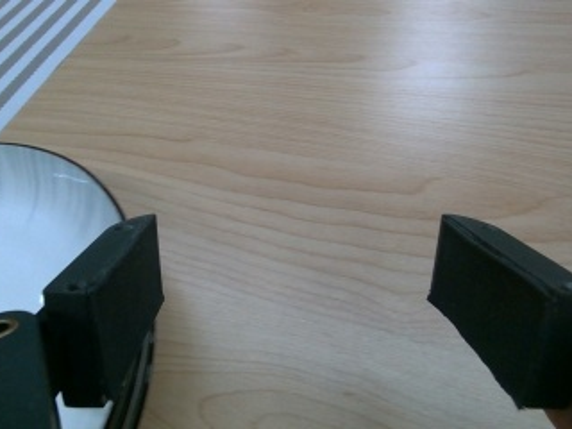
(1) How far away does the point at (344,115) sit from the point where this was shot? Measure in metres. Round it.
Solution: 0.23 m.
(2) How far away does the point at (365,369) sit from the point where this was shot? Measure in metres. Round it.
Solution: 0.15 m.
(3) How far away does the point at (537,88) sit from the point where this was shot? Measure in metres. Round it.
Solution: 0.23 m.
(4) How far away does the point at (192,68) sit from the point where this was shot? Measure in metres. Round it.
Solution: 0.26 m.
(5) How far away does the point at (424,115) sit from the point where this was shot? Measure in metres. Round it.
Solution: 0.22 m.
